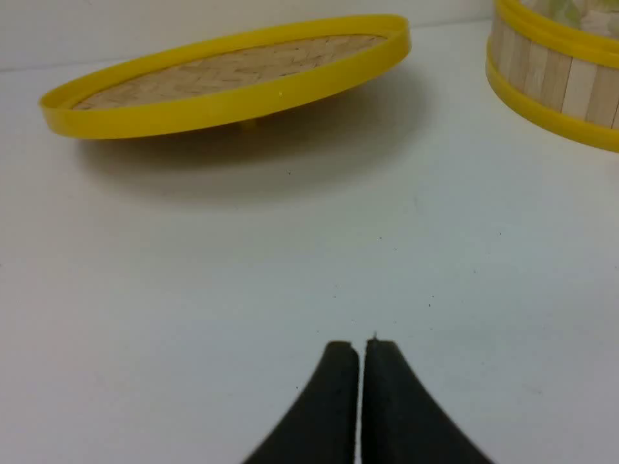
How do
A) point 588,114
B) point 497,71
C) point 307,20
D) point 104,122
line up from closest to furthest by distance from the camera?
point 104,122 → point 588,114 → point 497,71 → point 307,20

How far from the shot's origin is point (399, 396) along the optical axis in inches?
3.52

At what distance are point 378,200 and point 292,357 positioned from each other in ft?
0.416

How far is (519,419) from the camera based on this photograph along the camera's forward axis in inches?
9.61

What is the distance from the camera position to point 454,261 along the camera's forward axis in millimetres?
318

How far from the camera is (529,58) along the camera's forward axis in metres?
0.394

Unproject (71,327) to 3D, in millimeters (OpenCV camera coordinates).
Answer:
(-121, 49, 306)

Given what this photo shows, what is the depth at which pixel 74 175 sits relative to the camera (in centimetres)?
40.9

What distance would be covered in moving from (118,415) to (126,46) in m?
0.369

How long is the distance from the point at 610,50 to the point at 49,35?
44.0 centimetres

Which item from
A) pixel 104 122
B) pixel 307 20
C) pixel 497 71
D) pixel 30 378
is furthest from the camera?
pixel 307 20

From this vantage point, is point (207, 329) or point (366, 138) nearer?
point (207, 329)

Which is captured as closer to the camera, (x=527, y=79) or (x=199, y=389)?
(x=199, y=389)

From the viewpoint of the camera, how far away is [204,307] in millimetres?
309

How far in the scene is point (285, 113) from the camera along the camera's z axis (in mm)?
451

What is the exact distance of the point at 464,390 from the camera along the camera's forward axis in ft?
0.843

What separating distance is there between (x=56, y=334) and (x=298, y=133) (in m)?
0.212

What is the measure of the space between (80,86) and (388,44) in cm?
24.3

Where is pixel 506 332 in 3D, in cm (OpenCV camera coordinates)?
(9.6, 4.9, 27.8)

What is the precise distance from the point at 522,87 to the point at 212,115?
23.3 cm

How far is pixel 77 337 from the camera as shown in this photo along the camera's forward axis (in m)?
0.300

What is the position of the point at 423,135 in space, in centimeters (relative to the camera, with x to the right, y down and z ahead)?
(8.2, -7.0, 41.4)
